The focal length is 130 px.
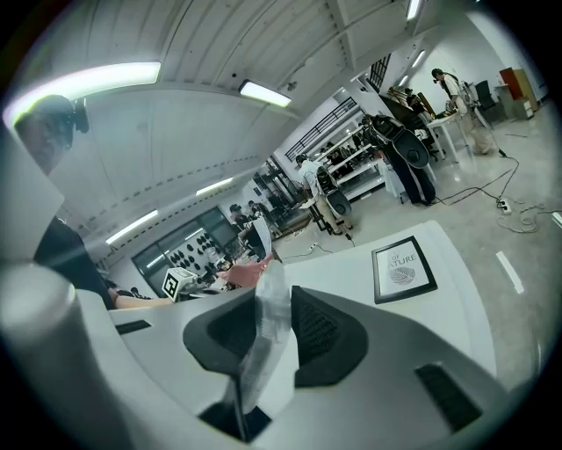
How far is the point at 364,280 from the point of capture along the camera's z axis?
0.36m

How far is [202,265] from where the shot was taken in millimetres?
3930

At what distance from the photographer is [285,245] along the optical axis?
389.3 cm

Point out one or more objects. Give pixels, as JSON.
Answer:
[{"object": "calc", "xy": [264, 344]}]

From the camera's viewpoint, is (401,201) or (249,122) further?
(249,122)

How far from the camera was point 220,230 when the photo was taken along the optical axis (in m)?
4.82

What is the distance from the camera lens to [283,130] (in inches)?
138.08

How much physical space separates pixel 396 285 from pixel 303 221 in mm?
4317

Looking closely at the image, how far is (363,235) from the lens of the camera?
185.2cm

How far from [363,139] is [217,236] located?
5.34m

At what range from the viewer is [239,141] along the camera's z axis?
9.430ft

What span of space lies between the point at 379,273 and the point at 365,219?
220.6cm

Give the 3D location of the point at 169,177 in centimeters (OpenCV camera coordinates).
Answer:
(-228.6, -91.9, 214.0)

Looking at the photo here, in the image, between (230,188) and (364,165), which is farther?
(230,188)

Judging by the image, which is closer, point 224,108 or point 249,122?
point 224,108

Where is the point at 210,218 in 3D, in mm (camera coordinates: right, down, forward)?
(-2714, -180, 4698)

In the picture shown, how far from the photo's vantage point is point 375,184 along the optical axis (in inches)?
107.00

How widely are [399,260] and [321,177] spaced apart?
75.08 inches
